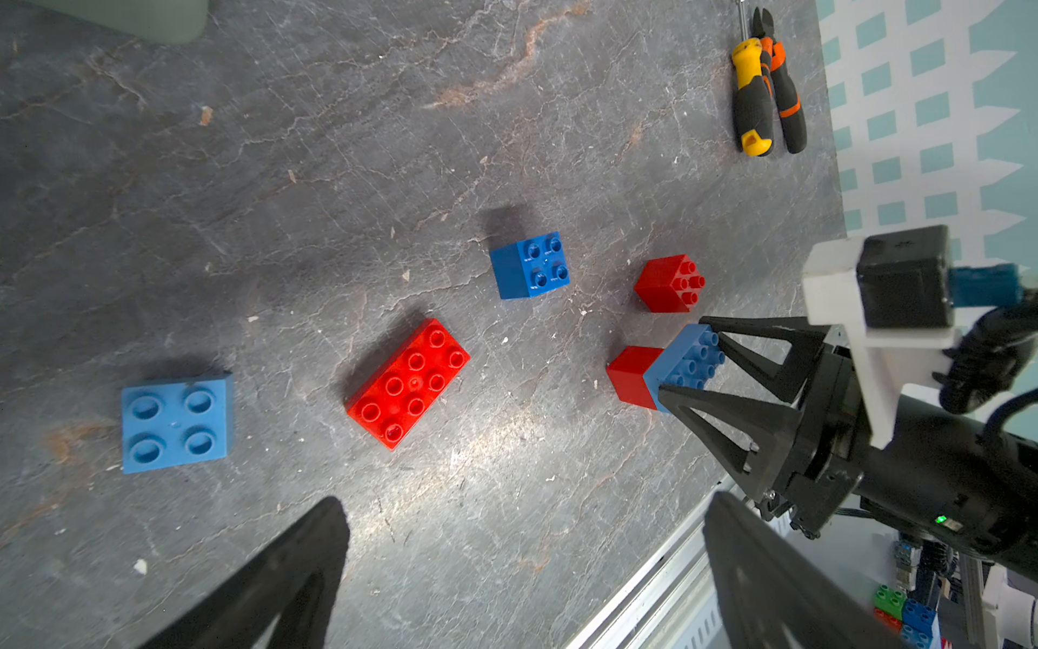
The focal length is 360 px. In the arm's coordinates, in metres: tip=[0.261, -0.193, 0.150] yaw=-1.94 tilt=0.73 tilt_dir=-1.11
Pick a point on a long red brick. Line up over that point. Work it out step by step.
Long red brick: pixel (406, 383)
Going straight down, the gripper lands at: (409, 424)
Gap right in the image: about -0.002 m
Gap up in the image: about 0.021 m
Image right, in the arm's axes = (cos(yaw), sin(yaw)) = (cos(-1.94), sin(-1.94)) = (-0.361, -0.933)
Image up, in the arm's axes = (-sin(yaw), cos(yaw)) = (0.933, -0.361)
Move = gap right * image right + gap up * image up = -0.002 * (-0.361, -0.933) + 0.021 * (0.933, -0.361) = (0.020, -0.006) m
New position = tip + move = (0.261, -0.193) + (0.020, -0.006) = (0.281, -0.199) m
Length of the move = sqrt(0.020^2 + (-0.006)^2) = 0.021 m
Lined up to begin with (within 0.02 m)? 0.021 >= 0.02, so no
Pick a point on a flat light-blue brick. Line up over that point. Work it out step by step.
Flat light-blue brick: pixel (177, 420)
Going straight down, the gripper lands at: (409, 424)
Gap right in the image: about -0.095 m
Gap up in the image: about 0.013 m
Image right, in the arm's axes = (cos(yaw), sin(yaw)) = (cos(-1.94), sin(-1.94)) = (-0.361, -0.933)
Image up, in the arm's axes = (-sin(yaw), cos(yaw)) = (0.933, -0.361)
Move = gap right * image right + gap up * image up = -0.095 * (-0.361, -0.933) + 0.013 * (0.933, -0.361) = (0.046, 0.084) m
New position = tip + move = (0.261, -0.193) + (0.046, 0.084) = (0.307, -0.109) m
Length of the move = sqrt(0.046^2 + 0.084^2) = 0.096 m
Lined up to begin with (within 0.02 m)? 0.096 >= 0.02, so no
